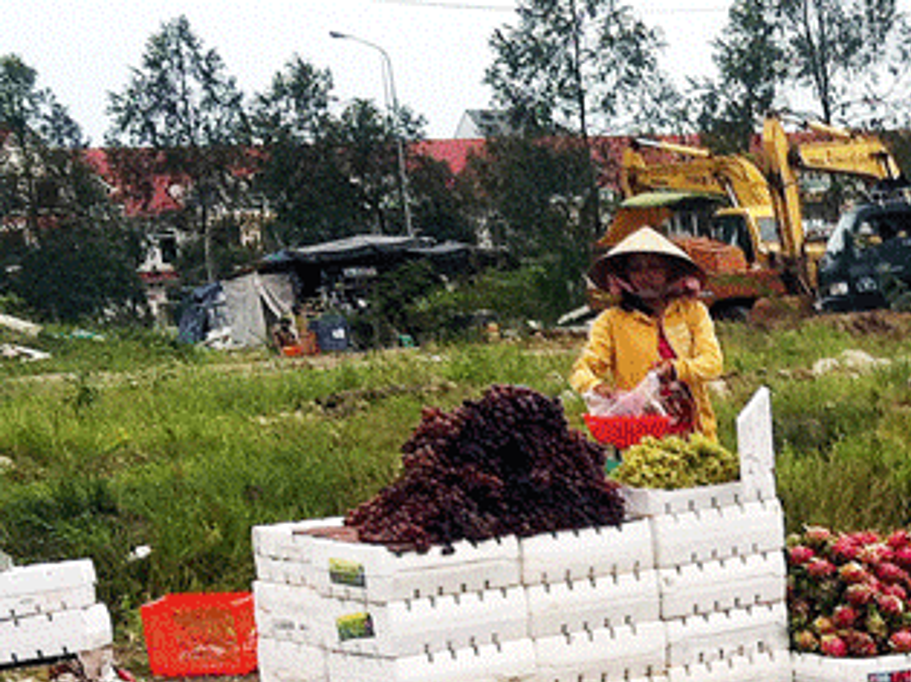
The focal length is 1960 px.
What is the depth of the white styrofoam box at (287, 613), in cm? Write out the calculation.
Edges: (254, 611), (323, 611)
True span ≈ 28.9 cm
Span in pixels = 323 − 254 = 69 px
Distance from the camera = focal length × true span / span in pixels = 1960 × 28.9 / 69 = 820.9 cm
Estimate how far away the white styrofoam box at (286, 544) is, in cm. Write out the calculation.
Edges: (251, 535), (342, 525)
True span ≈ 38.9 cm
Span in pixels = √((342 − 251)² + (535 − 525)²) = 92 px
Distance from the camera = focal length × true span / span in pixels = 1960 × 38.9 / 92 = 828.7 cm
